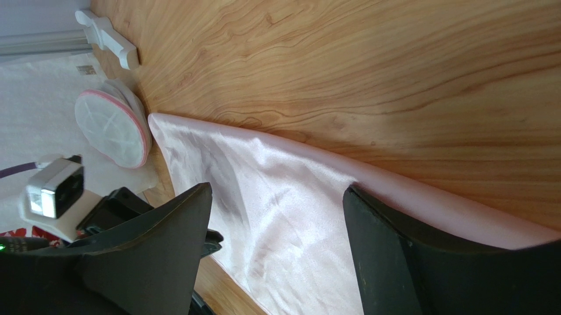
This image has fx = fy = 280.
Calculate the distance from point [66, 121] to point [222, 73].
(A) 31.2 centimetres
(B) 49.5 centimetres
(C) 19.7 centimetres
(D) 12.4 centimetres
(B) 49.5 centimetres

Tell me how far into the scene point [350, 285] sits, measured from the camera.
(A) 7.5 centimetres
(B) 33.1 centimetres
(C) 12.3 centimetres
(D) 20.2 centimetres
(D) 20.2 centimetres

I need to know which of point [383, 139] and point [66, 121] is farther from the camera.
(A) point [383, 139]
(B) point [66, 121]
(B) point [66, 121]

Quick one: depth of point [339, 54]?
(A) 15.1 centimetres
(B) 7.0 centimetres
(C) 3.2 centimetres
(A) 15.1 centimetres

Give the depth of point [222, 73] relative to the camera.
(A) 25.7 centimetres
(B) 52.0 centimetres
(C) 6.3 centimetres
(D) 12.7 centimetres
(A) 25.7 centimetres

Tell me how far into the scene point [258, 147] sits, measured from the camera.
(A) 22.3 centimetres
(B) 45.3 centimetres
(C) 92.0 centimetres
(A) 22.3 centimetres

